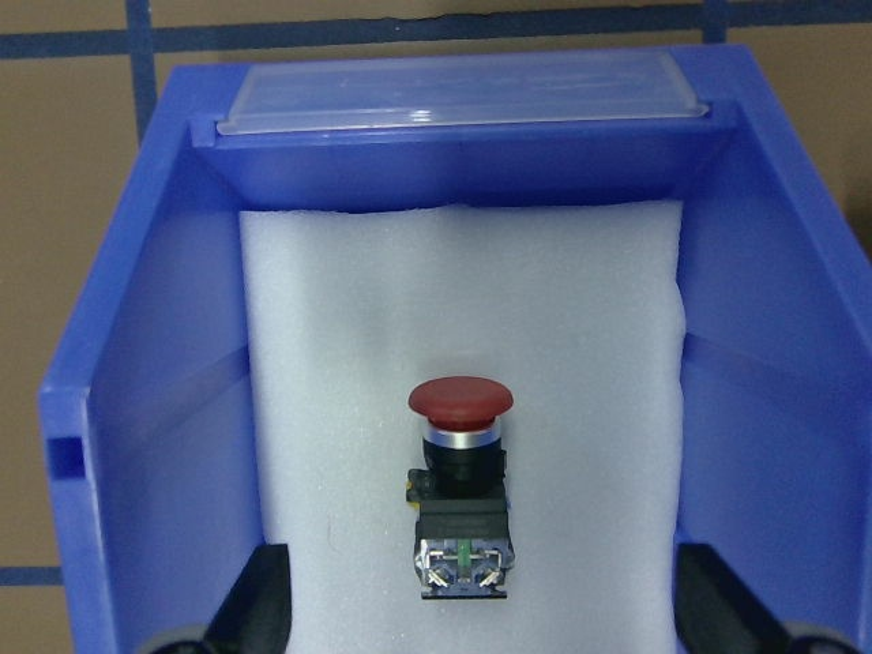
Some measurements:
The red button @ (455, 402), length end to end, in mm? Answer: 37 millimeters.
Please report the distance between the lens and the blue bin @ (146, 395). [mm] Answer: 174 millimeters.
Roughly how far is the blue bin @ (146, 395) from the red button @ (455, 402) in the actual scene, in mm? Answer: 99 millimeters.
How far into the scene is the red button @ (455, 402), counting from the camera, in mm? Answer: 221 millimeters.
